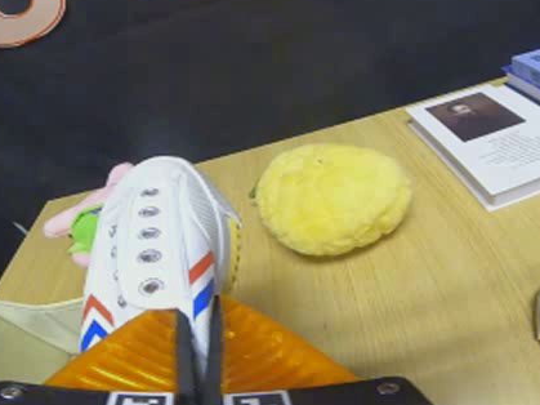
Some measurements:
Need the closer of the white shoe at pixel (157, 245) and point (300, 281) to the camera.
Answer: The white shoe at pixel (157, 245)
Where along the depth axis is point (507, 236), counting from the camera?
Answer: 359 millimeters
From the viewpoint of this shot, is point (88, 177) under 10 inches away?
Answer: No
